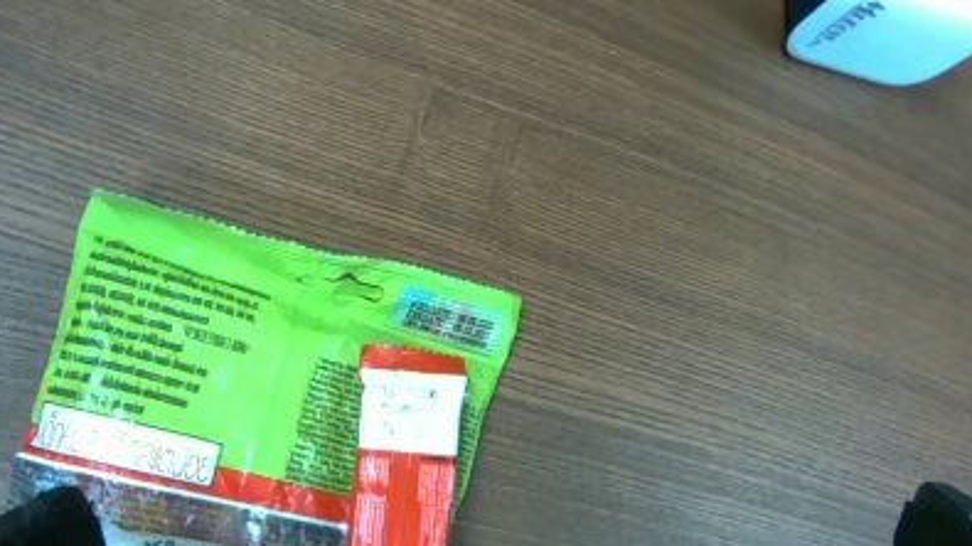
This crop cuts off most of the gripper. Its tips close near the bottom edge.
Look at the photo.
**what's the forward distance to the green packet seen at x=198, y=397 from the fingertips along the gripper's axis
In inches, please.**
Something like 4.5in.

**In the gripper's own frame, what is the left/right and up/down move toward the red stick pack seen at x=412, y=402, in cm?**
You'd move 2.7cm to the left and 7.7cm down.

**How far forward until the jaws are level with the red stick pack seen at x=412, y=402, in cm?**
The red stick pack seen at x=412, y=402 is 12.7cm ahead.

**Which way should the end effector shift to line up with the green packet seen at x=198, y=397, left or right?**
left

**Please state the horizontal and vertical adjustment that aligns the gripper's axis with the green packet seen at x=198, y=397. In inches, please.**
Shift 3.4in to the left and 2.6in down.

